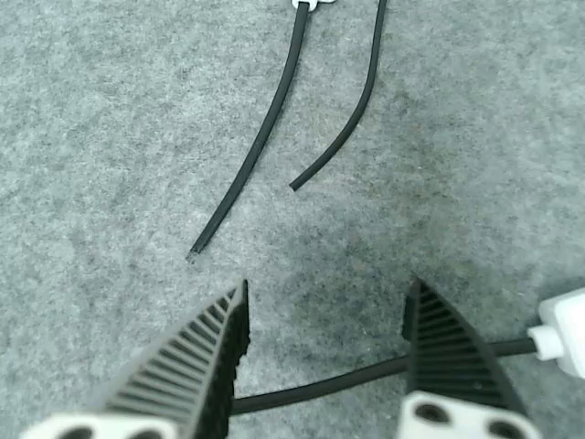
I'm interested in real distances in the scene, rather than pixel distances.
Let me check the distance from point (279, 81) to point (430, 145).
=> ~2.5 inches.
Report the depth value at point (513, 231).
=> ~6.2 inches.
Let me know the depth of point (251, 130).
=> ~6.3 inches.
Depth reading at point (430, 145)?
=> ~6.3 inches.
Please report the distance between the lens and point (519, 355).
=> ~5.9 inches.
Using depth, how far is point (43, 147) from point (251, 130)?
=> ~3.2 inches.
